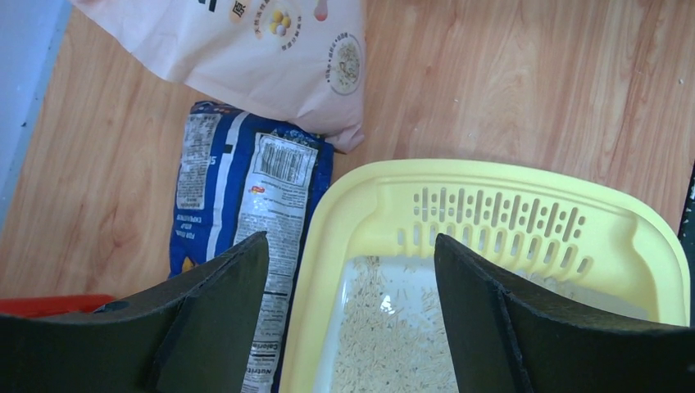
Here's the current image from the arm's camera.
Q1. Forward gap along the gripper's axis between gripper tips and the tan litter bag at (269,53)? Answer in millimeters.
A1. About 159 millimeters along the axis.

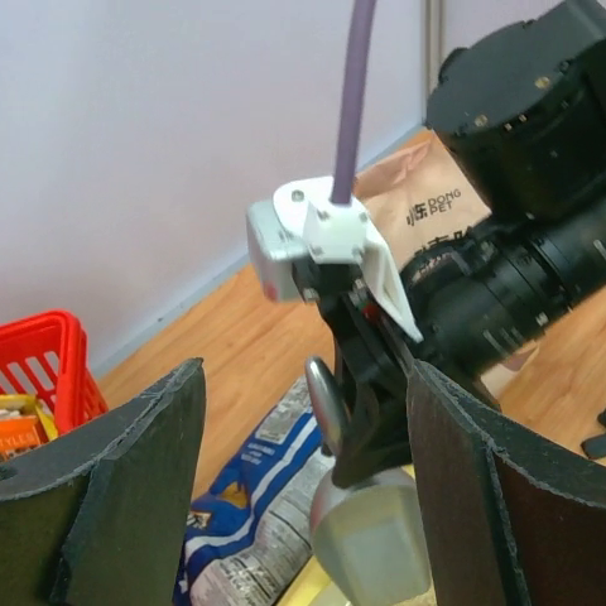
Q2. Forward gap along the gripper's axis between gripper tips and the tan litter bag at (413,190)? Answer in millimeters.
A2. About 282 millimeters along the axis.

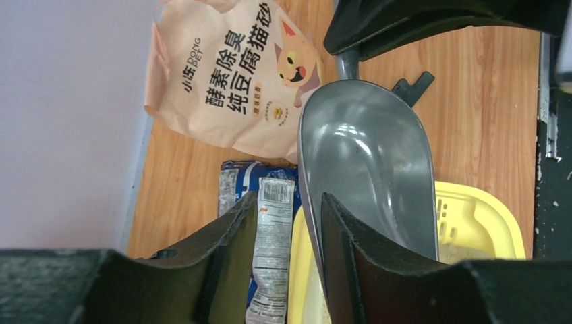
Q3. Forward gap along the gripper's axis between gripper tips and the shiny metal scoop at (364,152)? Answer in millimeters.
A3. About 51 millimeters along the axis.

